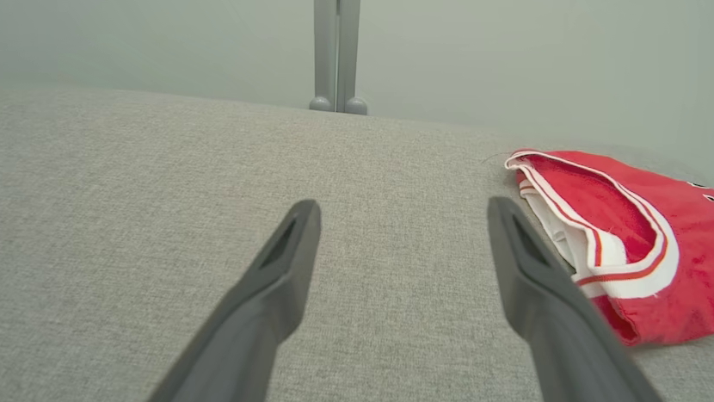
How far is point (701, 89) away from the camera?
0.695 metres

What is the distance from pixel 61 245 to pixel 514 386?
0.248 metres

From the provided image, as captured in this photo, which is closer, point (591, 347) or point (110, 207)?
point (591, 347)

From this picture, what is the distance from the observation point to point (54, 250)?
24.0cm

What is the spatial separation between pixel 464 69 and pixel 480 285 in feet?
1.797

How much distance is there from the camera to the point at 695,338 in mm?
215

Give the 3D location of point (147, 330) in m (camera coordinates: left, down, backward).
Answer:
(0.098, 0.061, -0.207)

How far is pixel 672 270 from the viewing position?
0.723ft

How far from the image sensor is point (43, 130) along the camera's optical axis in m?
0.346

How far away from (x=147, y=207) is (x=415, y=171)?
0.188 meters

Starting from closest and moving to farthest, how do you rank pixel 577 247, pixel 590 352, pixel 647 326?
pixel 590 352 → pixel 647 326 → pixel 577 247

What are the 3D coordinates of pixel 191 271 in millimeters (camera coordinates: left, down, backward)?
(88, 38, -234)

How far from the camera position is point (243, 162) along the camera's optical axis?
32.2 cm

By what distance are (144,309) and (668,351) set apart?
0.270 meters

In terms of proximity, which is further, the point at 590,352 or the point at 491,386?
the point at 491,386

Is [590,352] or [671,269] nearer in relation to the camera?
[590,352]

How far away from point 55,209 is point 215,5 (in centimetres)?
50.6

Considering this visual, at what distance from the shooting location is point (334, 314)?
0.720 ft

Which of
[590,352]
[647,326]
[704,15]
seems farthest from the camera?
[704,15]

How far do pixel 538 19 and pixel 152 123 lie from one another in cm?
58.8

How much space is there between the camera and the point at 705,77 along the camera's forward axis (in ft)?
2.238

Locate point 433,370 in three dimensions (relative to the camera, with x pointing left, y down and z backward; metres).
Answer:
(-0.036, 0.079, -0.200)

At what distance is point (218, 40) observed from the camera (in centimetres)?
69.7
